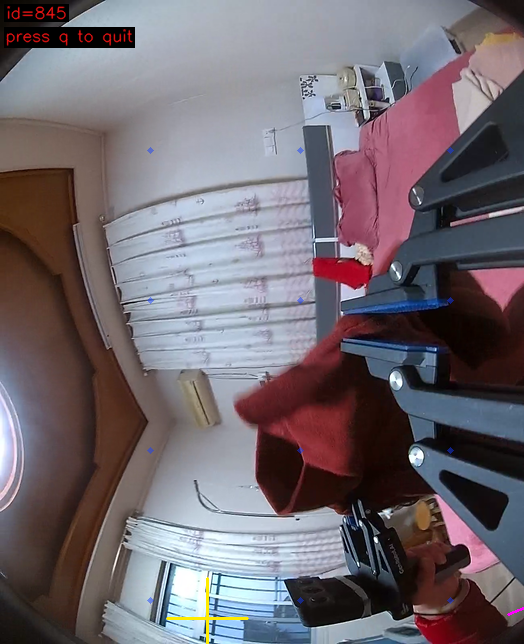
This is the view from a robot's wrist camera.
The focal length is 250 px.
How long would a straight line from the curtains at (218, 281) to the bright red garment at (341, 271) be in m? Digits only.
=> 0.93
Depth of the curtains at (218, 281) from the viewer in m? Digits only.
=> 1.86
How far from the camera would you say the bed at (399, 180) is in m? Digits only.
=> 0.93
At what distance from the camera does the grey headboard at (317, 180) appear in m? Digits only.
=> 1.51
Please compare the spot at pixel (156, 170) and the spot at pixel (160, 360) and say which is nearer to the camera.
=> spot at pixel (156, 170)
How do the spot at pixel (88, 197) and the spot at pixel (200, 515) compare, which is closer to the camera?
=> spot at pixel (88, 197)
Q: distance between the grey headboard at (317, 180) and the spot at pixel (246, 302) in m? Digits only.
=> 1.08
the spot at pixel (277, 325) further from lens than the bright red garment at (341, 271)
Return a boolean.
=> true
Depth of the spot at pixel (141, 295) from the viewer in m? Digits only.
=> 1.91
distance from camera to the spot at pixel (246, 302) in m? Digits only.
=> 1.94
